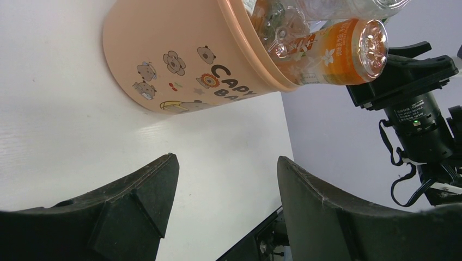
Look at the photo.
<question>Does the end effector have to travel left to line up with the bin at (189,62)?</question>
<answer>Yes</answer>
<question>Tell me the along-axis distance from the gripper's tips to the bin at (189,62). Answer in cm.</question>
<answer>14.8</answer>
